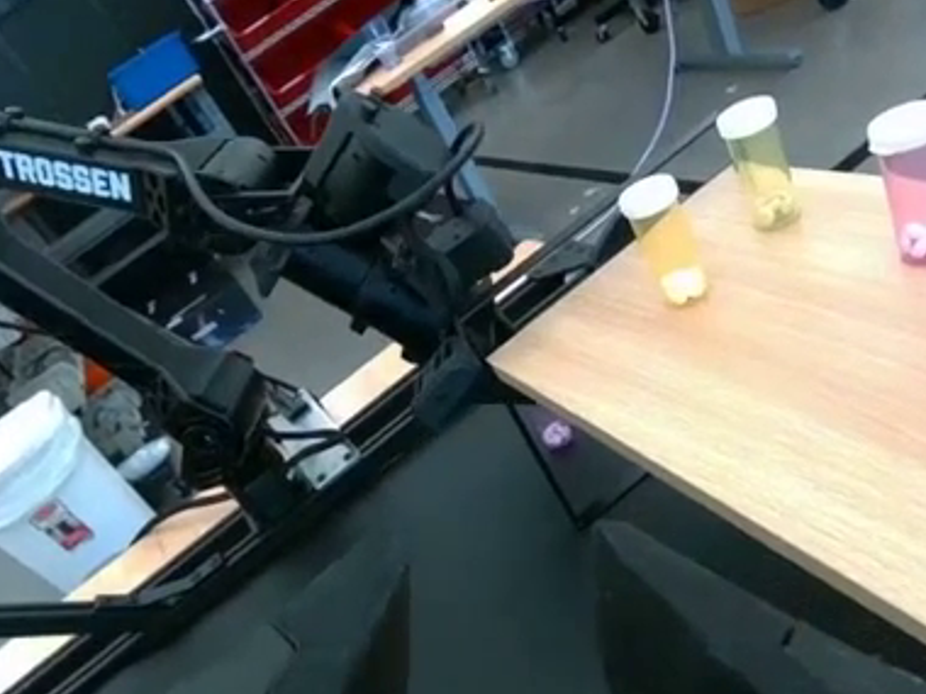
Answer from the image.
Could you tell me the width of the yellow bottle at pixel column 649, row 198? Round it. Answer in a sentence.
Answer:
The span of the yellow bottle at pixel column 649, row 198 from edge to edge is 0.03 metres.
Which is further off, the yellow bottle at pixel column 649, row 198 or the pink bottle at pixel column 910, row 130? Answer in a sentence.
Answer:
Between the yellow bottle at pixel column 649, row 198 and the pink bottle at pixel column 910, row 130, the more distant from the lens is the yellow bottle.
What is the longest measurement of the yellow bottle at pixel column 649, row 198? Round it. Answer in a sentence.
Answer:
Along its longest axis, the yellow bottle at pixel column 649, row 198 measures 0.06 metres.
